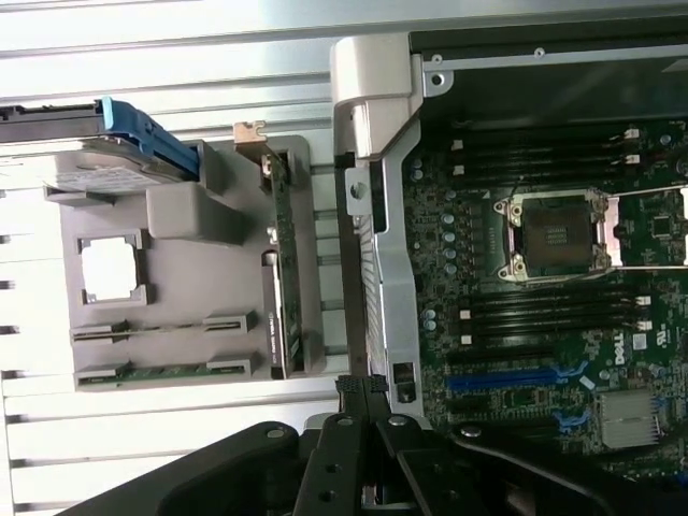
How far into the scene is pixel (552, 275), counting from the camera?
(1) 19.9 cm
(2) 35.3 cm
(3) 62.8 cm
2
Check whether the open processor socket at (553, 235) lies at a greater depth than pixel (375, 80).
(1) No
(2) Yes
2
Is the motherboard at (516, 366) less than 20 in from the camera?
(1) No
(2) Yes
2
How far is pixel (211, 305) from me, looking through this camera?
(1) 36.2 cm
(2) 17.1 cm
1
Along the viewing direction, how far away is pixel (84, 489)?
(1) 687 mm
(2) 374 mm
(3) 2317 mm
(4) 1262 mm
2
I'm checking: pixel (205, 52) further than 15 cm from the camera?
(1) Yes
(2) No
1
